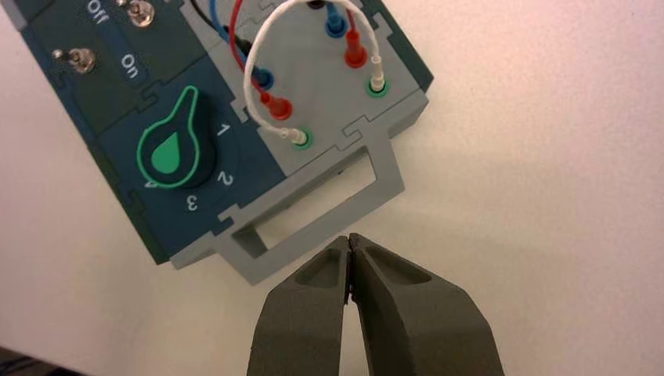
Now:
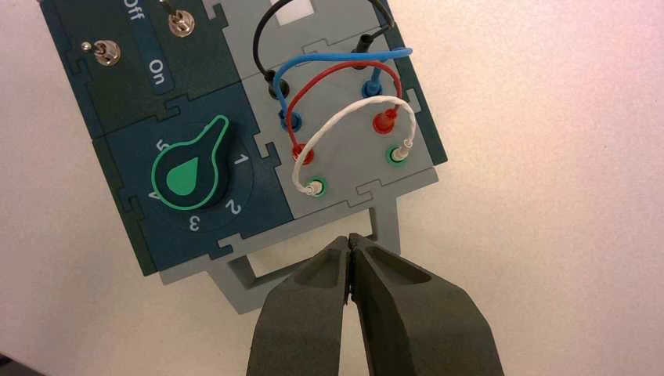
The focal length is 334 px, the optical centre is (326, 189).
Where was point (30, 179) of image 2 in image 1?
[59, 208]
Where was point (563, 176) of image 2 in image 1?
[585, 78]
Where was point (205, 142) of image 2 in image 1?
[180, 116]
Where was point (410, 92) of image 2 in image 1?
[377, 16]
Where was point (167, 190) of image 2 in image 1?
[155, 171]
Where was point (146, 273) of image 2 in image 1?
[158, 262]
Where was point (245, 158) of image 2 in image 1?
[226, 127]
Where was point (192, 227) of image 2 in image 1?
[190, 207]
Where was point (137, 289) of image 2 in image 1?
[169, 291]
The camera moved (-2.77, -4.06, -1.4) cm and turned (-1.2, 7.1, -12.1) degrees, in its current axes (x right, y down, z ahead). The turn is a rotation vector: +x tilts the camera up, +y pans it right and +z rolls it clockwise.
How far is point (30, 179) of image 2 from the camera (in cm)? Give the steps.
Match in image 1: (59, 208)
Lens distortion: small
Without the rotation = (59, 208) rotated by (1.2, -7.1, 12.1) degrees = (-14, 135)
Disparity in x = -14 - 30 = -44 px
Pixels from centre = -14 - 326 = -340 px
Depth = (focal length × move right - pixels from centre × move ahead) / disparity = (334 × (-2.77) - (-340) × (-1.4)) / (-44) = (-925.18 - 476) / (-44) = -1401.18 / (-44) = 31.8 cm
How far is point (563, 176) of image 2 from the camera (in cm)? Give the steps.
Match in image 1: (585, 78)
Lens distortion: small
Without the rotation = (585, 78) rotated by (1.2, -7.1, 12.1) degrees = (542, 128)
Disparity in y = 128 - 176 = -48 px
Pixels from centre = 128 - 189 = -61 px
Depth = (focal length × move down - pixels from centre × move ahead) / disparity = (334 × (-4.06) - (-61) × (-1.4)) / (-48) = (-1356.04 - 85.4) / (-48) = -1441.44 / (-48) = 30.0 cm
